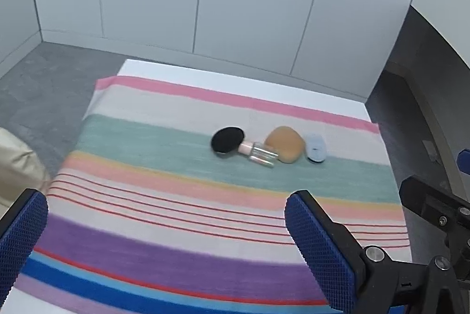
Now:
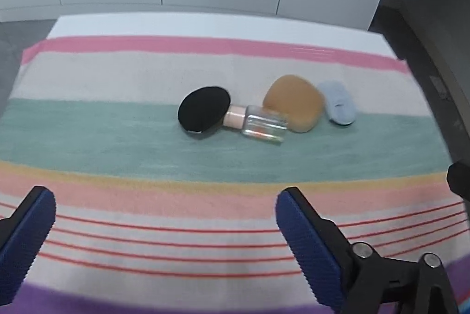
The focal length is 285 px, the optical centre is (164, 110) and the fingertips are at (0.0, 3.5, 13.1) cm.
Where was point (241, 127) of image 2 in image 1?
[249, 154]
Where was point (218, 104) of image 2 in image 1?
[237, 138]
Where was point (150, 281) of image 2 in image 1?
[189, 235]
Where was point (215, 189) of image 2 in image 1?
[232, 188]
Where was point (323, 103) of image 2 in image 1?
[304, 147]
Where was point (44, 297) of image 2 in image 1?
[117, 241]
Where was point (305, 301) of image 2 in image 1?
[292, 262]
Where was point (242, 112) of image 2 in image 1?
[250, 145]
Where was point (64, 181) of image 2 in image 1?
[136, 172]
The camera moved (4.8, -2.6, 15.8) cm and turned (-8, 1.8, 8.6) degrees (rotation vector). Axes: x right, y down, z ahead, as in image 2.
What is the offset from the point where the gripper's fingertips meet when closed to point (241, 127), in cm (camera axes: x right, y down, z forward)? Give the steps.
Same point in image 1: (249, 154)
Lens distortion: too large to triangulate
Estimated depth ≈ 25.4 cm
Right of the camera ≈ 7.0 cm
Down from the camera ≈ 1.6 cm
From the fingertips = (right, down, depth) - fingertips = (7.0, 1.6, 25.4) - (0.0, 3.5, 13.1) = (7.0, -1.9, 12.3) cm
Between the fingers? no
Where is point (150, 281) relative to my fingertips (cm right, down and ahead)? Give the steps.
Same point in image 1: (189, 235)
Lens distortion: too large to triangulate
Estimated depth ≈ 18.4 cm
Right of the camera ≈ -1.1 cm
Down from the camera ≈ 12.7 cm
From the fingertips = (right, down, depth) - fingertips = (-1.1, 12.7, 18.4) - (0.0, 3.5, 13.1) = (-1.1, 9.2, 5.3) cm
Between the fingers? no
